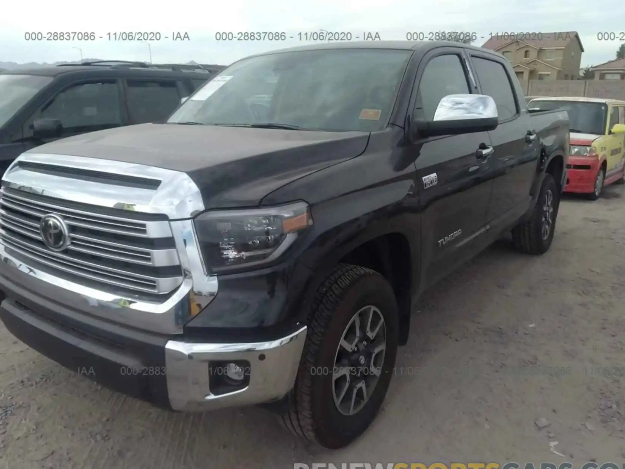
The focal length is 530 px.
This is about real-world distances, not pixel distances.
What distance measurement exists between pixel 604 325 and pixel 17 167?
4057 mm

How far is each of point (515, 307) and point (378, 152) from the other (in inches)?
92.6

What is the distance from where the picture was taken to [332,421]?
245 cm

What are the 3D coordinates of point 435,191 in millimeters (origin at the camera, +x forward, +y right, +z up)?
(3065, 702, 248)

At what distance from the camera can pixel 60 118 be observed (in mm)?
5009

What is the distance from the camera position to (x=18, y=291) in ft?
8.17

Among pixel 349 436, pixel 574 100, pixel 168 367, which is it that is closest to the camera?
pixel 168 367

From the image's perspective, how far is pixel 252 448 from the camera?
2661mm

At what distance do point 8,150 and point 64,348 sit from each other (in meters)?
3.06

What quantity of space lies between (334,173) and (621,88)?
2891 centimetres

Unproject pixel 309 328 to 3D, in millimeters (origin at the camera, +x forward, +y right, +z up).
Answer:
(2239, -13, -393)

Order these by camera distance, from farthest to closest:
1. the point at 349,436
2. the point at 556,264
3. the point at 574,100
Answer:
the point at 574,100
the point at 556,264
the point at 349,436

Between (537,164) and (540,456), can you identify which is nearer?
(540,456)

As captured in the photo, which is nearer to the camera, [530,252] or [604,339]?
[604,339]

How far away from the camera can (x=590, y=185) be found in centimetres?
870

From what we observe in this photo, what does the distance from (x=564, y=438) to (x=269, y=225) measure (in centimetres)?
195

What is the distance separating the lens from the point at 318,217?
2.22 m

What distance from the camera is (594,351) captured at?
3664 mm

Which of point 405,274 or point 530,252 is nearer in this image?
point 405,274

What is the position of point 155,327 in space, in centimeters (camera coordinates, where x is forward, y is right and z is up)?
(203, -60, -36)

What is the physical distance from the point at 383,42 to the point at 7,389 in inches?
124

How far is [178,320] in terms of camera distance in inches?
78.8

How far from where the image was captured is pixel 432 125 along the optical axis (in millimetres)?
2898
